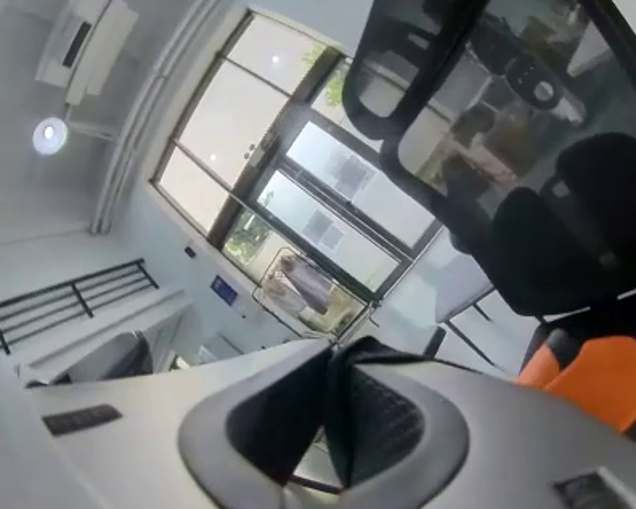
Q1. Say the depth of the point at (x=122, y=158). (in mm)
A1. 3369 mm

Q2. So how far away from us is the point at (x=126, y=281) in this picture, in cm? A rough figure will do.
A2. 371 cm

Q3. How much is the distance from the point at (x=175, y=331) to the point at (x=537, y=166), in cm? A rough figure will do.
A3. 528 cm

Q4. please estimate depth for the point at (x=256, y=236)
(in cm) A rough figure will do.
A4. 367 cm

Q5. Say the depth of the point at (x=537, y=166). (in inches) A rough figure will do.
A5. 11 in

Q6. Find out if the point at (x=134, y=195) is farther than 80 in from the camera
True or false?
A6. true

